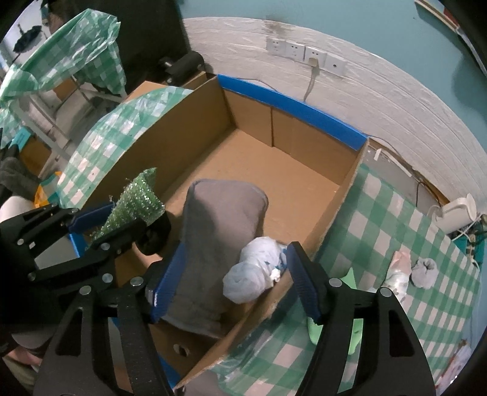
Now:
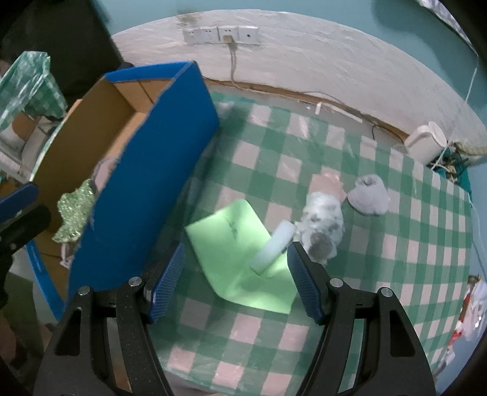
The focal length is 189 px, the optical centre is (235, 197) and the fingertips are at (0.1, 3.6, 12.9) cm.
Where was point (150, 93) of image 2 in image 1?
[275, 123]
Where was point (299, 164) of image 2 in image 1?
[389, 240]
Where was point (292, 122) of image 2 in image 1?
[392, 200]
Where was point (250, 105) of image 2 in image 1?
[367, 174]
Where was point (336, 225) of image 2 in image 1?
[404, 298]
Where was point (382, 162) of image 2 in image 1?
[436, 246]
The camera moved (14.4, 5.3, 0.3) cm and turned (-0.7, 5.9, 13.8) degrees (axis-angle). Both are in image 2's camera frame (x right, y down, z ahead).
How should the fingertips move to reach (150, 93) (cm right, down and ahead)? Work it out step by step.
In image 1: (275, 123)
Lens distortion: too large to triangulate
Depth by eye ≈ 24.4 cm
Right of the camera ≈ -13.5 cm
Down from the camera ≈ -16.4 cm
Offset = (right, down, depth) − fingertips = (-13.5, -16.4, 24.4) − (0.1, 3.6, 12.9) = (-13.6, -20.0, 11.5) cm
Between the fingers? no
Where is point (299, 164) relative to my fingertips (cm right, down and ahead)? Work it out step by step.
In image 1: (389, 240)
Lens distortion: too large to triangulate
Depth by eye ≈ 24.0 cm
Right of the camera ≈ 8.7 cm
Down from the camera ≈ -4.4 cm
Offset = (right, down, depth) − fingertips = (8.7, -4.4, 24.0) − (0.1, 3.6, 12.9) = (8.6, -8.0, 11.1) cm
Between the fingers? no
